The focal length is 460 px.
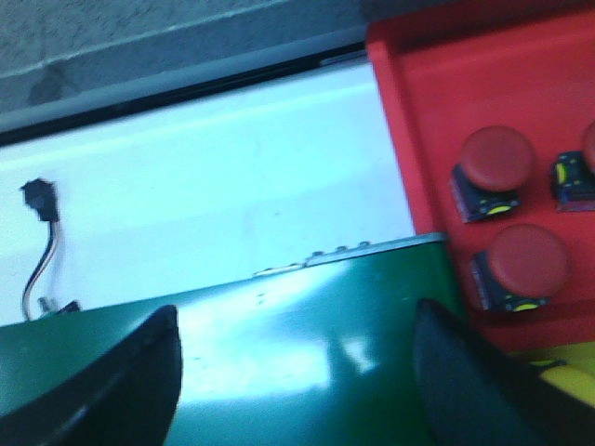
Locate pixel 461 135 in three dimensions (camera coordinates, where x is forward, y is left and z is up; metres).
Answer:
(0.334, -0.121, 0.056)

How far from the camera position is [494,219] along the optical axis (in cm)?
31.0

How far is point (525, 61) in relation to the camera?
1.114 feet

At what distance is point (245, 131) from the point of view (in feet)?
1.237

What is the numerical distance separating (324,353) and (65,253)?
247 millimetres

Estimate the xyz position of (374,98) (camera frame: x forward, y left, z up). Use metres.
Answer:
(0.361, -0.062, 0.090)

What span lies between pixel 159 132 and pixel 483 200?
0.266 metres

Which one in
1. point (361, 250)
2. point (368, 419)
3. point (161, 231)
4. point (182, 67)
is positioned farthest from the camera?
point (161, 231)

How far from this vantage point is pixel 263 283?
263 millimetres

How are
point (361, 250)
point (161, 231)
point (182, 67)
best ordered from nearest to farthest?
point (361, 250)
point (182, 67)
point (161, 231)

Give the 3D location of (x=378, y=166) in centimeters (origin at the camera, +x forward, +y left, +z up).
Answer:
(34.3, -6.3, 3.4)

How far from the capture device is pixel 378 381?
0.237 metres

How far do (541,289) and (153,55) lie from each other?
279 mm

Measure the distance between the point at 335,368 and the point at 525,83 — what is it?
24.7 centimetres

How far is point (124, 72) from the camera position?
0.333 m

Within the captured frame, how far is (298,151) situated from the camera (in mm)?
361

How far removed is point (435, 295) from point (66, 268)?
0.290 m

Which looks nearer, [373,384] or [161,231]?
[373,384]

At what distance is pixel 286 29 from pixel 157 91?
0.138 m

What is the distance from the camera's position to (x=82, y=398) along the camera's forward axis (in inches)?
2.88

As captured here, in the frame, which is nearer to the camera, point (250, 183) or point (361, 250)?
point (361, 250)

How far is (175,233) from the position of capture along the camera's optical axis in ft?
1.188

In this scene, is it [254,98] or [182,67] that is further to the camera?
[254,98]
